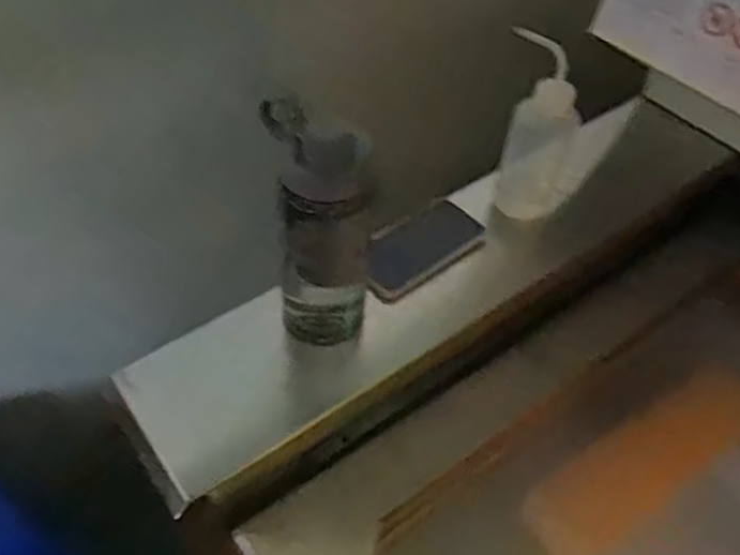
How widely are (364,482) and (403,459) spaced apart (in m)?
0.049

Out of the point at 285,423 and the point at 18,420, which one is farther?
the point at 18,420

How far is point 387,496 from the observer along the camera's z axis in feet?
2.207

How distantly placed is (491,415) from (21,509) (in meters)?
1.055

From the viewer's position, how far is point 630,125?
1.055 meters

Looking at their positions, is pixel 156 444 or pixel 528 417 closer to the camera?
pixel 156 444

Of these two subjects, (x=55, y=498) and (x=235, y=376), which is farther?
(x=55, y=498)

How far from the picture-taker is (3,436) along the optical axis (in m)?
1.310

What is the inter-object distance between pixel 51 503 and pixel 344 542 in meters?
0.958

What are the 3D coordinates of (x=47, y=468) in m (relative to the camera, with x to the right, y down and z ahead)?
(-0.678, 0.402, 1.358)

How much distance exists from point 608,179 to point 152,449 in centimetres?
81.3

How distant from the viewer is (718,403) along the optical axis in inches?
33.37

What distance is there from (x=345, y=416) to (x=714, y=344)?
620mm

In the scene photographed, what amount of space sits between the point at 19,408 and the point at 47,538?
26.8cm

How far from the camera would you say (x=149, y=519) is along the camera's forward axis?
55.59 inches

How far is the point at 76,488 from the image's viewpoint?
1378mm

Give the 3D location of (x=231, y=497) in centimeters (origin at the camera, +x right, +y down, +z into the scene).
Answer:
(-13.7, 21.8, 64.9)

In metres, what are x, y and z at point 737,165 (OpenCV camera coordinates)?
(0.547, -0.167, 1.016)

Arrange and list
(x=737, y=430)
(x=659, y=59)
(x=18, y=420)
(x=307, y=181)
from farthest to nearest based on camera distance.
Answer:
1. (x=18, y=420)
2. (x=737, y=430)
3. (x=659, y=59)
4. (x=307, y=181)

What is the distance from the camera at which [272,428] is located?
2.280 feet

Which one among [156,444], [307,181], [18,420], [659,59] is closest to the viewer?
[307,181]

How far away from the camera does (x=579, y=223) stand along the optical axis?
110.4cm

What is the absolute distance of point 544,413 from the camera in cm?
76.9
